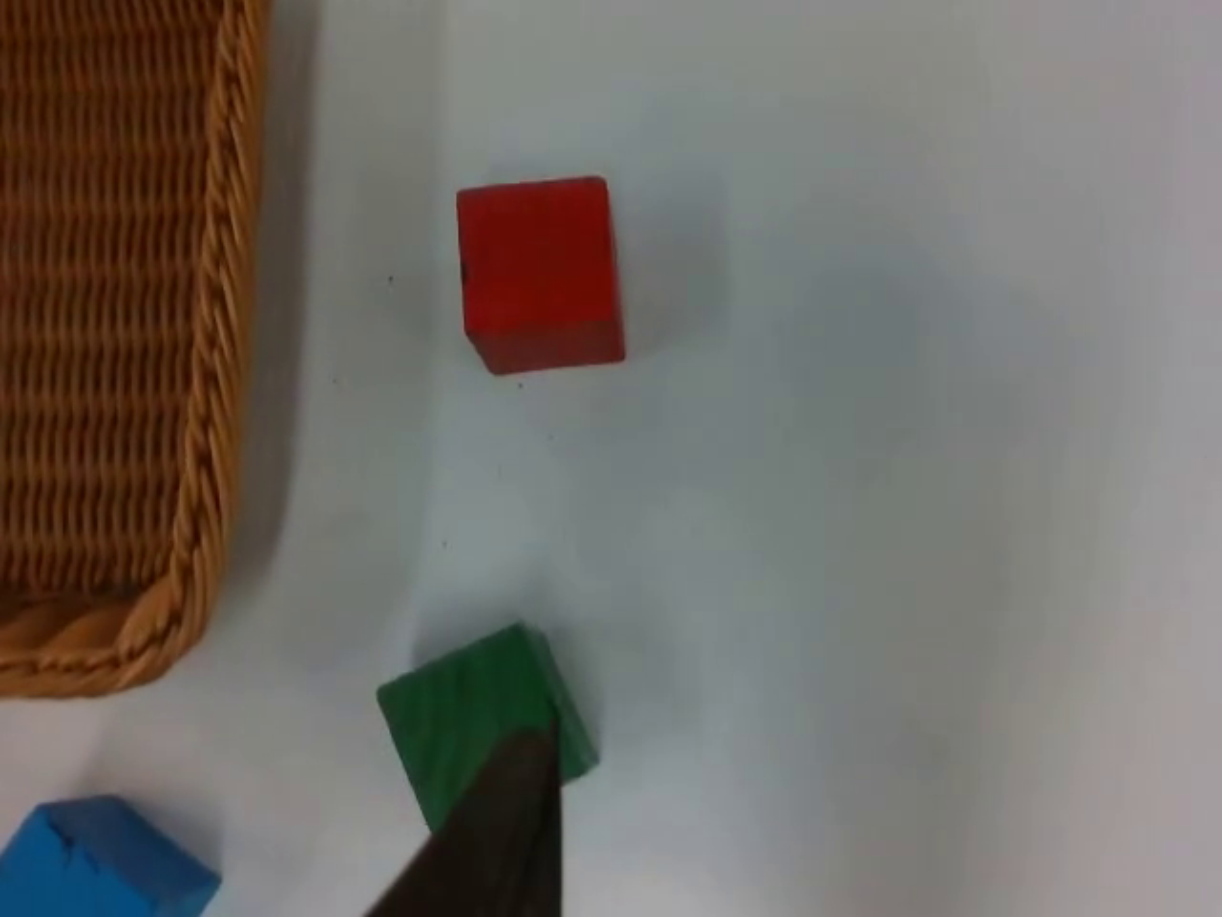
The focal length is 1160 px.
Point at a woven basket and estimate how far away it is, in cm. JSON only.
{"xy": [128, 96], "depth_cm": 43.5}
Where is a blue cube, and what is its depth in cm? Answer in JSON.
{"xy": [83, 858], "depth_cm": 34.7}
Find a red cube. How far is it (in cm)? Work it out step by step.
Pixel: (537, 239)
Opposite edges: (529, 184), (548, 366)
Apparent size = √((548 - 529)² + (366 - 184)²) = 183 px
Actual size ≈ 6.1 cm
Distance = focal length · actual size / apparent size = 1160 · 6.1 / 183 = 38.7 cm
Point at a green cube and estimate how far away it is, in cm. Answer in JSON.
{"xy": [499, 686], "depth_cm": 34.6}
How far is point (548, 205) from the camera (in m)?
0.372
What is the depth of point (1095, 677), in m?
0.381
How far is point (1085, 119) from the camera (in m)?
0.416
